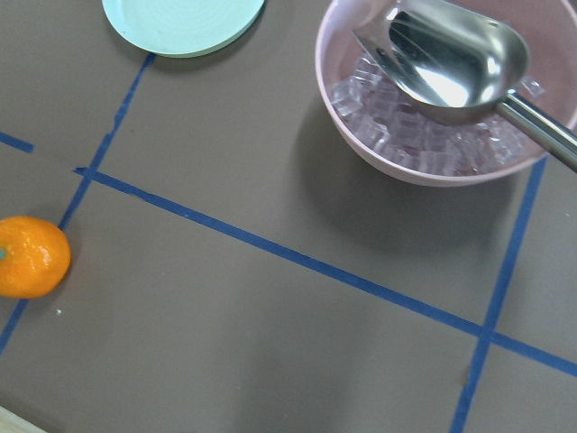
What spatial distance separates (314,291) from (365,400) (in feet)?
0.334

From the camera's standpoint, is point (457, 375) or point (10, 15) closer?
point (457, 375)

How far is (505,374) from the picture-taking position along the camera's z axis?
35.1 centimetres

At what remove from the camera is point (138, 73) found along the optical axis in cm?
44.7

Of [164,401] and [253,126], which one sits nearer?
[164,401]

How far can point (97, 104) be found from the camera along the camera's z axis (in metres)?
0.444

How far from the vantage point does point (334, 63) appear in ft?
1.167

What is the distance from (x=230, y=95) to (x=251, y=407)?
0.301 m

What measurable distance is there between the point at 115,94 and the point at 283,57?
0.183m

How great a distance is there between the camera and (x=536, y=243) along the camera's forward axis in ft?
1.215

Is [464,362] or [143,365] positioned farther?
[143,365]

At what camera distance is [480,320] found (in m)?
0.361

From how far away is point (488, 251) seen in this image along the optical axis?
373mm

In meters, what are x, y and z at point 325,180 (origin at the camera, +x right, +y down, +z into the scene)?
(0.036, -0.033, 0.401)

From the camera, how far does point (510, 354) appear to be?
35.4 cm

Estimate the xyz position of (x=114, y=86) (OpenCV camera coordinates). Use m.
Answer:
(-0.187, -0.138, 0.446)

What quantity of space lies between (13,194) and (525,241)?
19.78 inches

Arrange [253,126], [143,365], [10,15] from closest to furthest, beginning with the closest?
[143,365]
[253,126]
[10,15]

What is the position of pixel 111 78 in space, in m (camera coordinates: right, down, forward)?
(-0.192, -0.148, 0.449)

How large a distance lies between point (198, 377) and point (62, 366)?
13.1cm

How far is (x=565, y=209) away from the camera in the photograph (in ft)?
1.227

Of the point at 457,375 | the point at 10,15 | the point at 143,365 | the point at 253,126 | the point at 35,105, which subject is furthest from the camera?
the point at 10,15

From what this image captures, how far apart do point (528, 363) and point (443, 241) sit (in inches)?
4.82
